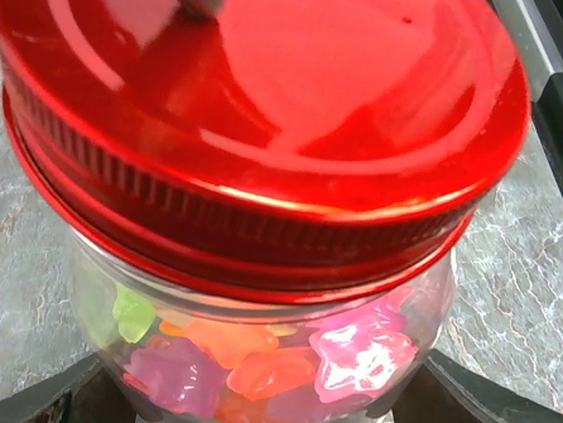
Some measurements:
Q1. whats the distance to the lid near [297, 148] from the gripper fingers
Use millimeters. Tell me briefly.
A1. Right now, the lid near [297, 148] is 108 millimetres from the gripper tips.

